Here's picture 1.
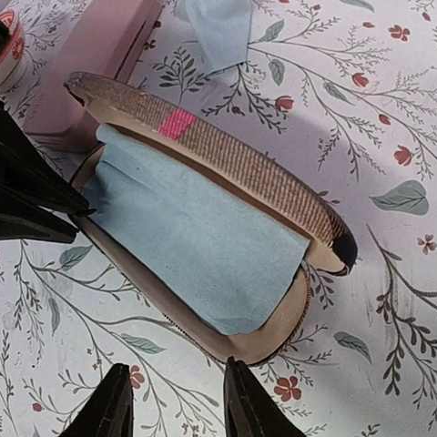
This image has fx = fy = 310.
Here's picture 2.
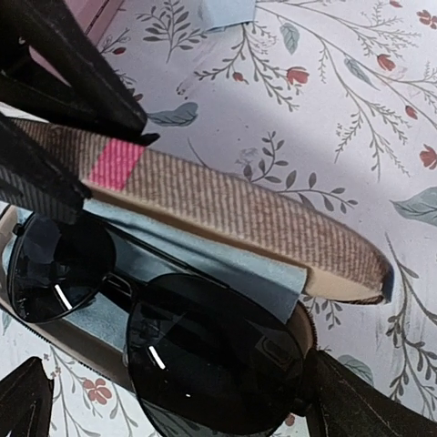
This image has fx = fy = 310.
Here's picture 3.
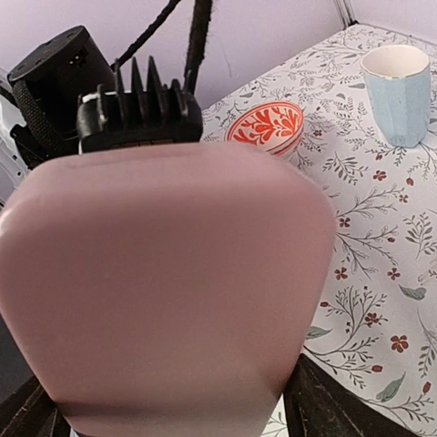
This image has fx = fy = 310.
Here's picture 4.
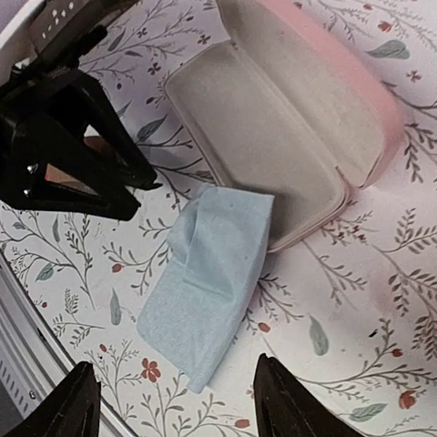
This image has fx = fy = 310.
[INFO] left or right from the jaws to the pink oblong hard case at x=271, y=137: right
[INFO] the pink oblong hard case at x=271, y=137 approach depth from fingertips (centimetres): 14.0
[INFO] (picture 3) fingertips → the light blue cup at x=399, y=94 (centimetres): 33.2
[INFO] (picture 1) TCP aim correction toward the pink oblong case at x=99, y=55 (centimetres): left: 5.6 and up: 10.9
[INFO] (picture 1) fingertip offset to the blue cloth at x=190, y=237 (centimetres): right: 0.8, up: 0.8 and forward: 8.0
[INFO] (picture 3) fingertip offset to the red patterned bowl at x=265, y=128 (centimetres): right: 13.8, up: 2.1 and forward: 39.0
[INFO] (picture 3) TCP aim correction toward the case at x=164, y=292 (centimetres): left: 0.3 and up: 5.0
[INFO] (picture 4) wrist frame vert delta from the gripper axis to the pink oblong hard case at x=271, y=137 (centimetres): up: 5.1
